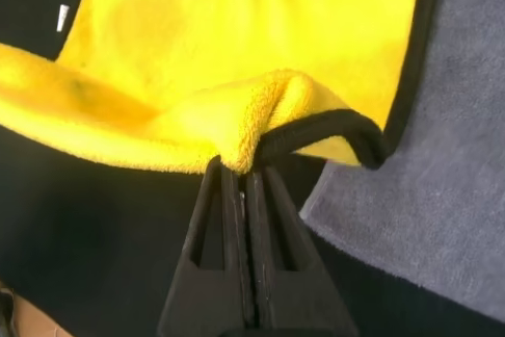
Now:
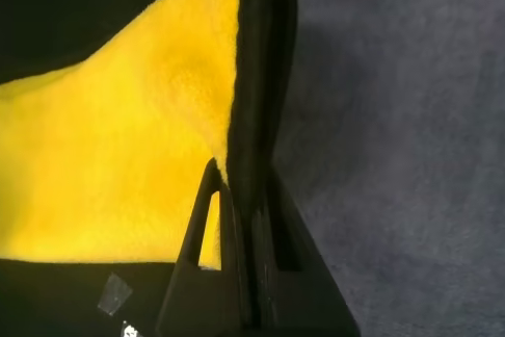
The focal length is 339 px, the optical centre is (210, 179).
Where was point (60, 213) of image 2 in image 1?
[197, 71]
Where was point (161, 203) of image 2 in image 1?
[319, 58]
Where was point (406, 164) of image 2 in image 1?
out of view
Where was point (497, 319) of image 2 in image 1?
out of view
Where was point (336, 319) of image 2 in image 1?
on the gripper
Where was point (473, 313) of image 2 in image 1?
out of view
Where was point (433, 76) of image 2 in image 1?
out of view
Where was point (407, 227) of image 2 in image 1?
out of view
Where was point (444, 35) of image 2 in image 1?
out of view
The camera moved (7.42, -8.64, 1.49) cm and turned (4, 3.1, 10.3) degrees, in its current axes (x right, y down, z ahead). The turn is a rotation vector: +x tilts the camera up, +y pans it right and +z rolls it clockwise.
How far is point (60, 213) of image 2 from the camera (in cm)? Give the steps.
Match in image 1: (197, 71)
Lens distortion: small
With the camera's turn undone = (197, 71) rotated by (-4, -3.1, -10.3) degrees = (162, 102)
Parallax in y = 102 - 213 = -111 px
Pixels from centre = 102 - 179 = -77 px
Depth = (focal length · move down - pixels from centre · move ahead) / parallax = (339 · (-8.64) - (-77) · 1.49) / (-111) = (-2928.96 - (-114.73)) / (-111) = -2814.23 / (-111) = 25.4 cm
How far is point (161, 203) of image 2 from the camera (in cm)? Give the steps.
Match in image 1: (319, 58)
Lens distortion: small
With the camera's turn undone = (319, 58) rotated by (-4, -3.1, -10.3) degrees = (277, 70)
Parallax in y = 70 - 203 = -133 px
Pixels from centre = 70 - 179 = -109 px
Depth = (focal length · move down - pixels from centre · move ahead) / parallax = (339 · (-8.64) - (-109) · 1.49) / (-133) = (-2928.96 - (-162.41)) / (-133) = -2766.55 / (-133) = 20.8 cm
